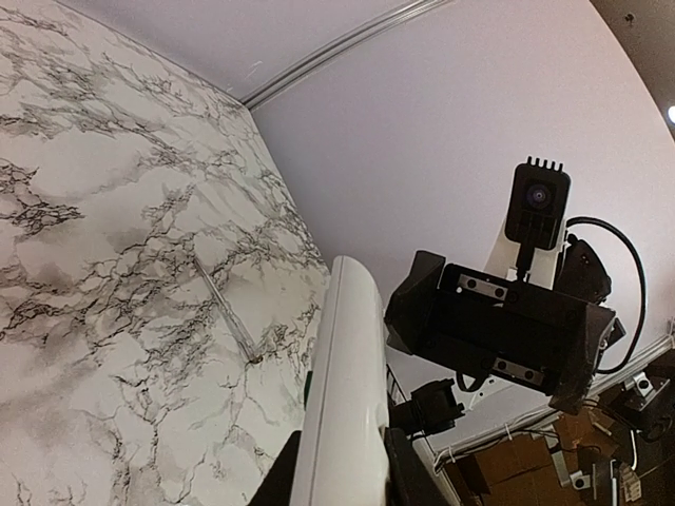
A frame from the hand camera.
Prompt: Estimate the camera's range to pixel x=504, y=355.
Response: 0.209m.

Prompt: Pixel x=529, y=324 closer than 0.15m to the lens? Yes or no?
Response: No.

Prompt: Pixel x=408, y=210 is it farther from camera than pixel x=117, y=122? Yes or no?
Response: Yes.

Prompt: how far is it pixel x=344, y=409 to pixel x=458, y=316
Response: 0.170m.

